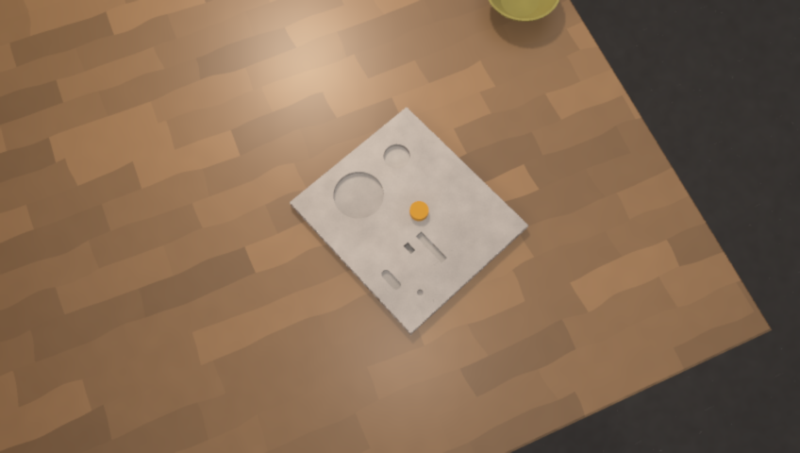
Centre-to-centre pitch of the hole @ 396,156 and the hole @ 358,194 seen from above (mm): 56
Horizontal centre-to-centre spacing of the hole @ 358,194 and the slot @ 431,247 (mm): 88
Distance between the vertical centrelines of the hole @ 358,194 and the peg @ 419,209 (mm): 61
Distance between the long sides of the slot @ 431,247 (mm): 7
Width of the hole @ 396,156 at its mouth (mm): 27
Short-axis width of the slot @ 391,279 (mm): 9
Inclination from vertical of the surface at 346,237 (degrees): 90
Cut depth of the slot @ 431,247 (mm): 4
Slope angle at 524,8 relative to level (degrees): 0
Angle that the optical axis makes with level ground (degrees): 71
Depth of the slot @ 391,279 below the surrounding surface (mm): 4
